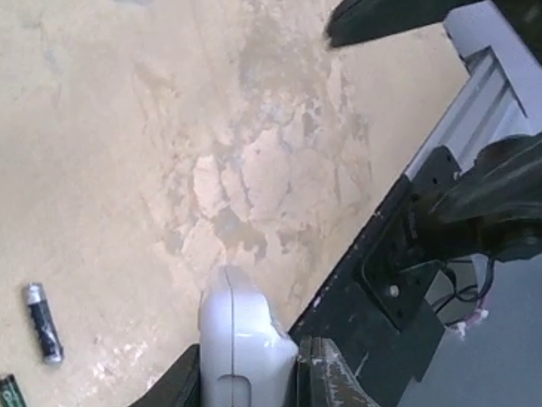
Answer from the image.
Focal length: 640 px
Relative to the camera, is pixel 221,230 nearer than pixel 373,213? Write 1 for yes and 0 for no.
1
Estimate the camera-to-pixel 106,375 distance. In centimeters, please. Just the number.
35.4
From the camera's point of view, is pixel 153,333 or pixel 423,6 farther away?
pixel 153,333
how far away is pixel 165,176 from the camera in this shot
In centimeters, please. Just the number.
41.5
